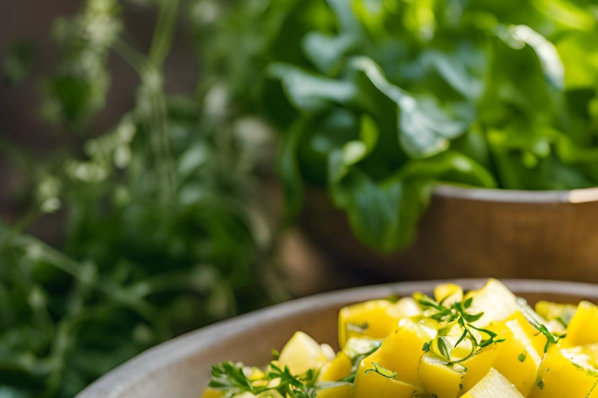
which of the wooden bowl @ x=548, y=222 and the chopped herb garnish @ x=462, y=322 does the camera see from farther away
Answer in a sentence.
Checking the wooden bowl @ x=548, y=222 against the chopped herb garnish @ x=462, y=322, the farther from the camera turns out to be the wooden bowl.
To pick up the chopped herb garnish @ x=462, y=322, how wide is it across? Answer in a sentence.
The real width of the chopped herb garnish @ x=462, y=322 is roughly 0.022 m.
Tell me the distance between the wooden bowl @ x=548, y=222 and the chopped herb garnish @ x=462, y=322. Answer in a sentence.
The distance of the wooden bowl @ x=548, y=222 from the chopped herb garnish @ x=462, y=322 is about 0.163 m.
